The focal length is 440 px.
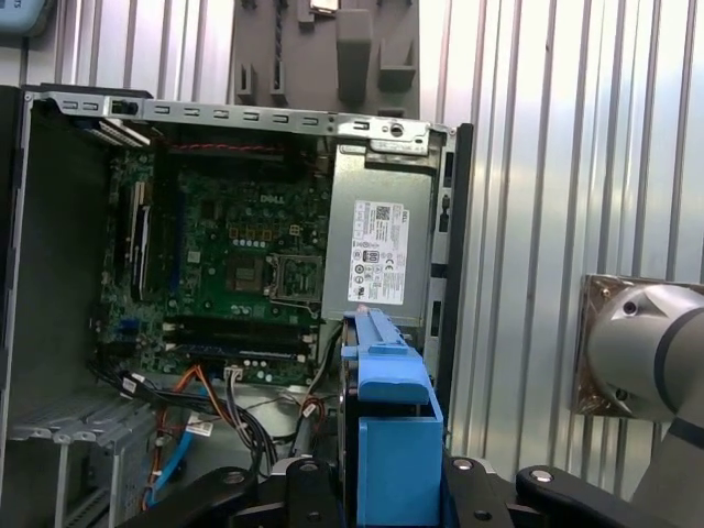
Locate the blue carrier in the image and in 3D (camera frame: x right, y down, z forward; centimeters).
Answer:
[391, 441], at (1.0, 4.2, 10.7)

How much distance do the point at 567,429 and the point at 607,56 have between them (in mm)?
433

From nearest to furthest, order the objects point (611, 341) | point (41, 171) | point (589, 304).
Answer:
point (41, 171)
point (611, 341)
point (589, 304)

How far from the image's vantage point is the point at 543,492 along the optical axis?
103 mm

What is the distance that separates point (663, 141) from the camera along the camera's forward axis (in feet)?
1.634

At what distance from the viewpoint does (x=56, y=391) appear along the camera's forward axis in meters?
0.406

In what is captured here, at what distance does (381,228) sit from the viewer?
33.6 cm

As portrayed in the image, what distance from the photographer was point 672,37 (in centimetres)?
49.8

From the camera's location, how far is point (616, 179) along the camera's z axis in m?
0.498

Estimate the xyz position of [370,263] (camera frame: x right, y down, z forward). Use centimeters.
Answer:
(1.6, -0.4, 33.6)

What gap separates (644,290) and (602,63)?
264mm

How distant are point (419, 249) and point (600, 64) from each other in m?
0.361

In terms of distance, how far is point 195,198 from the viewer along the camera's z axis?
1.565 feet

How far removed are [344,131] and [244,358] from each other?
0.267 meters

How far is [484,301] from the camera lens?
0.498 meters

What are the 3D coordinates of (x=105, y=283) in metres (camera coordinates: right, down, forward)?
(-0.267, 0.015, 0.473)

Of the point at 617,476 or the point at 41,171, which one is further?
the point at 617,476

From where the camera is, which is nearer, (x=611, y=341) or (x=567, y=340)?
(x=611, y=341)
